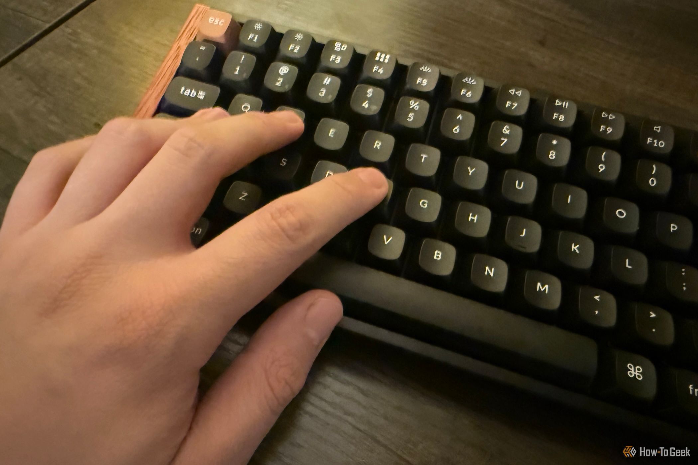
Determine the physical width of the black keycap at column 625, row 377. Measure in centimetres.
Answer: 1.9 centimetres.
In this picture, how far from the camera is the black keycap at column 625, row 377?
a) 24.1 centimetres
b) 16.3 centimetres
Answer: b
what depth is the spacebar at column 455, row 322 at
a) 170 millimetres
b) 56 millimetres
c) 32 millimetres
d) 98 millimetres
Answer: a
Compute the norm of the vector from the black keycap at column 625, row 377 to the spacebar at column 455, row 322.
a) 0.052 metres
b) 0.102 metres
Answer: a
